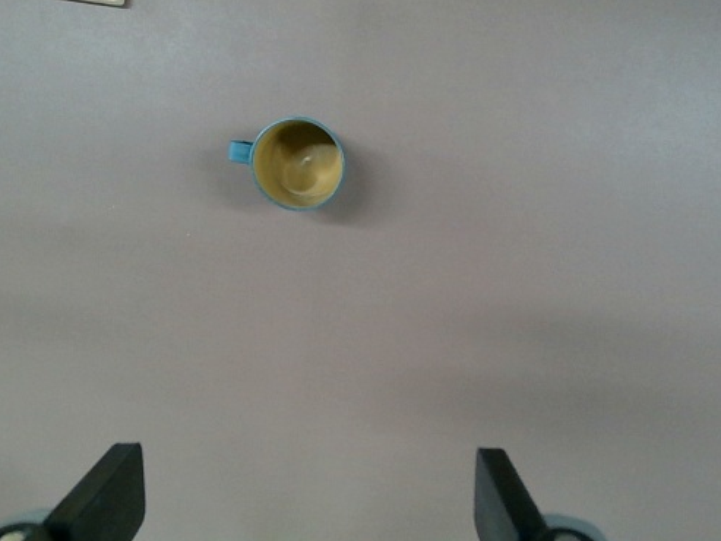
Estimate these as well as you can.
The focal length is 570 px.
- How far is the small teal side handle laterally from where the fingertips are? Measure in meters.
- 0.087 m to the left
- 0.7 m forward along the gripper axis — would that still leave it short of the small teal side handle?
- no
